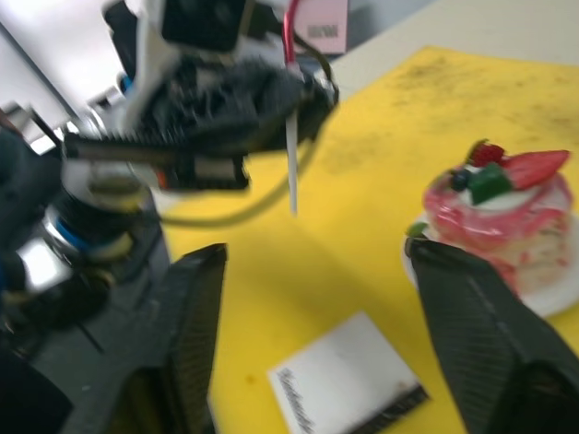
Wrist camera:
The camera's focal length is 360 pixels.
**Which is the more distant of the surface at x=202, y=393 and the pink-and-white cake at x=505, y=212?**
pink-and-white cake at x=505, y=212

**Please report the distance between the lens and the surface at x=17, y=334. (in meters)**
0.283

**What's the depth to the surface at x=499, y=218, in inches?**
7.9

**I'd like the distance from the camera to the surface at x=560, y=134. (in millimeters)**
330

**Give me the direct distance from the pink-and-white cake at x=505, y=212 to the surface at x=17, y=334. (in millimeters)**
360

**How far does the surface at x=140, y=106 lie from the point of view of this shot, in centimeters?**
16.7

